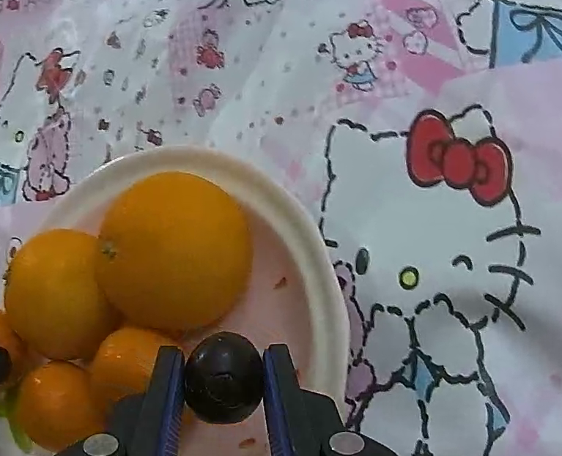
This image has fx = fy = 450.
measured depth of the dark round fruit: 11 cm
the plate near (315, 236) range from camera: 16 cm
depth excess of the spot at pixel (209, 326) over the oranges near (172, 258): 3 cm
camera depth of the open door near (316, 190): open door not visible
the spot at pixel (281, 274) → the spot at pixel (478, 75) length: 11 cm
